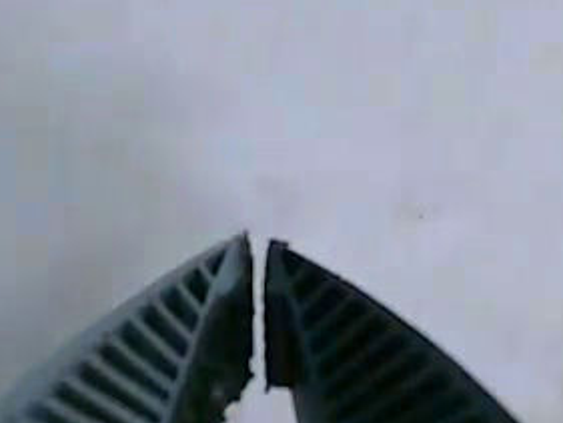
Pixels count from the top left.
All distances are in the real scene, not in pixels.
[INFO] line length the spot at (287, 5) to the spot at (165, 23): 2 cm
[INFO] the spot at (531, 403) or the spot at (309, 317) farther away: the spot at (531, 403)
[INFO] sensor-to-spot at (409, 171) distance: 15 cm
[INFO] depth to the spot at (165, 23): 15 cm
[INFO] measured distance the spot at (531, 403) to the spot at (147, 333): 8 cm
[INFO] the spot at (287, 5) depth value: 15 cm
